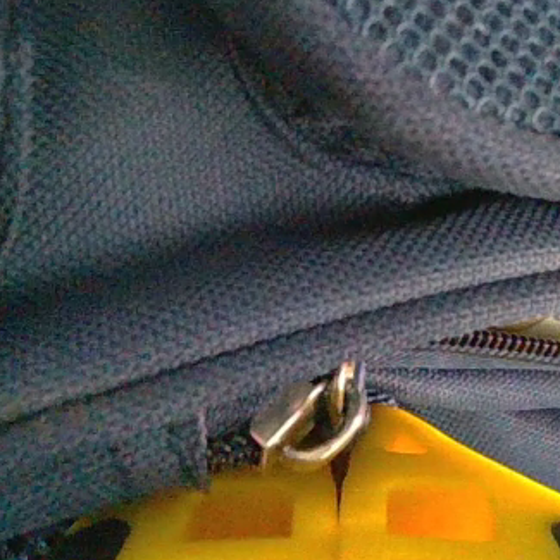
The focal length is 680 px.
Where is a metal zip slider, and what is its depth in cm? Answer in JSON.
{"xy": [316, 419], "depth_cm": 7.3}
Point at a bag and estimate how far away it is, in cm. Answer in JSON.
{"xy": [209, 93], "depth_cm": 6.3}
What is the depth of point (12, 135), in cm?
5.8
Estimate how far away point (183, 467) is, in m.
0.064
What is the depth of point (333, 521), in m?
0.064
